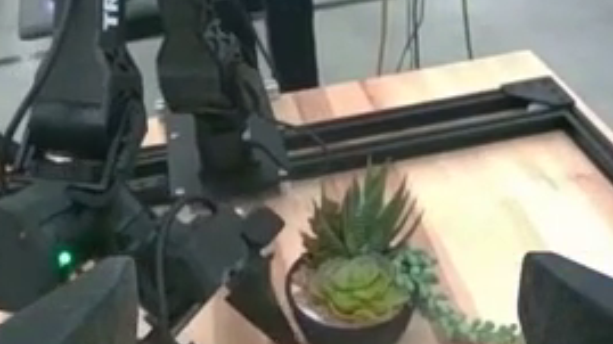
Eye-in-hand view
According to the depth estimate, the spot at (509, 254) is 67.1 cm from the camera.
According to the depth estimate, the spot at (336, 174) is 78.4 cm from the camera.
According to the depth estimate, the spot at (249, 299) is 56.1 cm from the camera.
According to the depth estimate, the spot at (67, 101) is 48.9 cm from the camera.
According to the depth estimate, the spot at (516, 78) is 89.7 cm from the camera.
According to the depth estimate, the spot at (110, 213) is 50.5 cm from the camera.
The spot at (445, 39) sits 287.5 cm from the camera.
